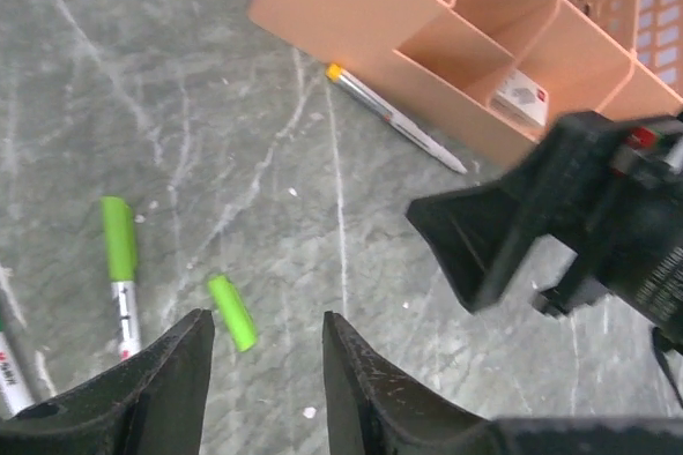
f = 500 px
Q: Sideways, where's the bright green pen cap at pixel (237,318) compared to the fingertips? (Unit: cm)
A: 2.2 left
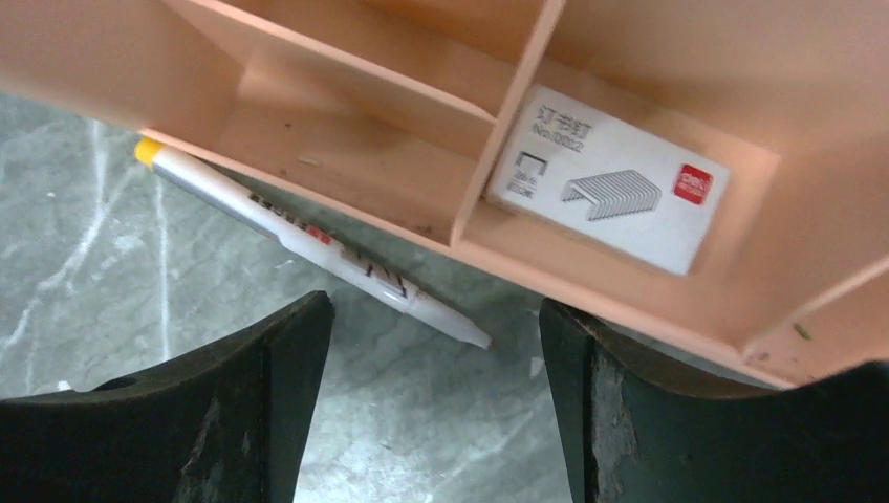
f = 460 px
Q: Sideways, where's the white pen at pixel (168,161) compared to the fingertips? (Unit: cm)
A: 8.4 left
